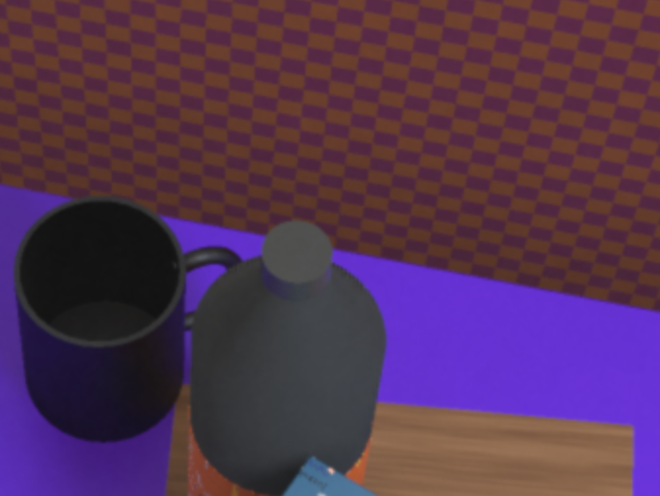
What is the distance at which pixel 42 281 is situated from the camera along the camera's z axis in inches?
52.15

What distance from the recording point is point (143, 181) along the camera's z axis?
1985 mm

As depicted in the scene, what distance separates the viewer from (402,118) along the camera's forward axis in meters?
1.837

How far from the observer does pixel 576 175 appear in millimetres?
1860
